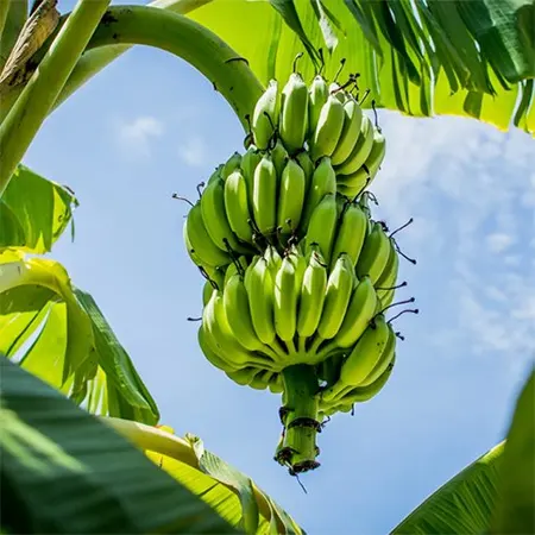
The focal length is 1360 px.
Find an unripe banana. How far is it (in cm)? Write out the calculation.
Position in the image: (262, 301)
Opposite edges: (258, 259), (266, 344)
Span in pixels = √((266 - 258)² + (344 - 259)²) = 85 px
Real span ≈ 11.4 cm
Distance = focal length · real span / span in pixels = 1360 · 11.4 / 85 = 182.4 cm
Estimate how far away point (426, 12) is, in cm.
209.1
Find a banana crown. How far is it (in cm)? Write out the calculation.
Position in the image: (297, 258)
Opposite edges: (294, 73), (297, 472)
Span in pixels = √((297 - 294)² + (472 - 73)²) = 399 px
Real span ≈ 56.1 cm
Distance = focal length · real span / span in pixels = 1360 · 56.1 / 399 = 191.2 cm
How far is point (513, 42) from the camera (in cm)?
204.1
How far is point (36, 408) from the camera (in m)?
1.061
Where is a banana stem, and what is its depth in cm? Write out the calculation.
Position in the image: (301, 417)
Opposite edges: (300, 364), (301, 471)
Span in pixels = √((301 - 300)² + (471 - 364)²) = 107 px
Real span ≈ 14.2 cm
Distance = focal length · real span / span in pixels = 1360 · 14.2 / 107 = 180.5 cm
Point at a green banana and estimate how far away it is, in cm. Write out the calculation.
Position in the image: (312, 295)
Opposite edges: (306, 337), (319, 251)
Span in pixels = √((319 - 306)² + (337 - 251)²) = 87 px
Real span ≈ 11.5 cm
Distance = focal length · real span / span in pixels = 1360 · 11.5 / 87 = 179.8 cm
